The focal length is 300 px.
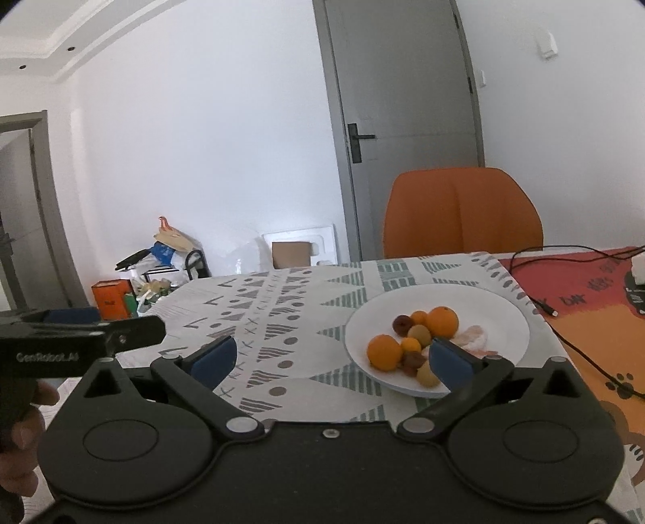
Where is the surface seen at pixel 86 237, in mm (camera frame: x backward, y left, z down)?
(-2048, 2217, -261)

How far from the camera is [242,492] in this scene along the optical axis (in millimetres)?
38

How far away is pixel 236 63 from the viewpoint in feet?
4.954

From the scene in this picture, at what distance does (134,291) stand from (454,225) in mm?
2210

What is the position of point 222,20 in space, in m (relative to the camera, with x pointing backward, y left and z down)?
(-1.387, 0.719, -1.618)

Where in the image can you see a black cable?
(564, 339)

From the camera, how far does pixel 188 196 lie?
185.3 centimetres

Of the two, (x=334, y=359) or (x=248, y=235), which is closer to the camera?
(x=334, y=359)

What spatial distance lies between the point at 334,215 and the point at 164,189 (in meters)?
1.226

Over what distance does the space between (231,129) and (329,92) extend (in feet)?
2.120

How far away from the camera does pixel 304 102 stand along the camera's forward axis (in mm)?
1580

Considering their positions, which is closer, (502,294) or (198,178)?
(502,294)

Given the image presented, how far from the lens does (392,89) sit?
4.913ft

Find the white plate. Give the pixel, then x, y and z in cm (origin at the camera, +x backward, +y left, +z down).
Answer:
(504,319), at (-30.6, -20.1, 6.2)

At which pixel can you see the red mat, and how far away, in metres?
(585,290), 0.368 metres

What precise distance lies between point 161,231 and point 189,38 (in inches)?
54.73

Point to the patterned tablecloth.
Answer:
(282, 323)

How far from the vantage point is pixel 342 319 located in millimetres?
418

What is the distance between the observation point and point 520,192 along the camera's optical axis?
0.728 metres

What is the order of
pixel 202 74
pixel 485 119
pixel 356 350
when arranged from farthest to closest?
pixel 202 74, pixel 485 119, pixel 356 350

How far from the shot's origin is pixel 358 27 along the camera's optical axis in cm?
136.7
